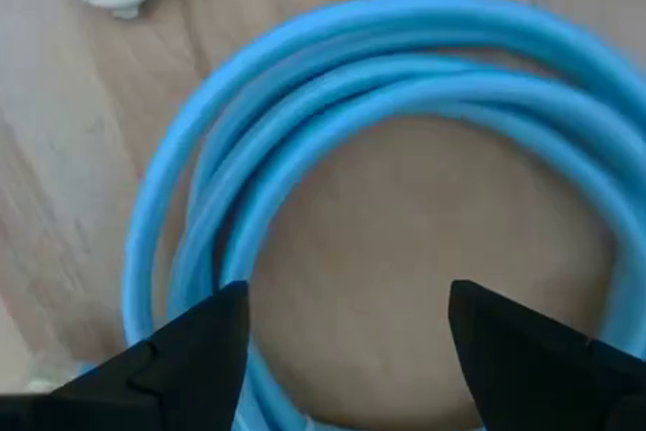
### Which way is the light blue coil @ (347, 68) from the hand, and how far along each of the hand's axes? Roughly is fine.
0 inches left, 2 inches up and 0 inches forward

